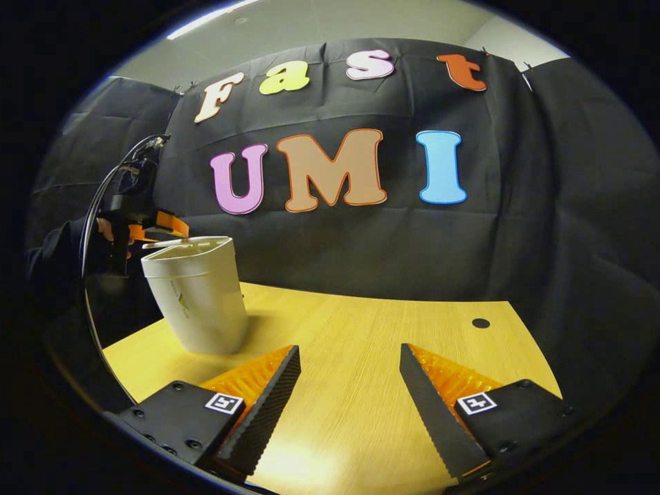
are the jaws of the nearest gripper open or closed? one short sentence The jaws are open.
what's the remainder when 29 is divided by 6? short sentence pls The remainder is 5.
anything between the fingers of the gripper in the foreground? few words No, nothing held
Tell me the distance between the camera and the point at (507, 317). 46.9 cm
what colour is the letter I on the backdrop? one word Blue
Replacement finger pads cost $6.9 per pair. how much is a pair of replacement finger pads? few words $6.9 per pair
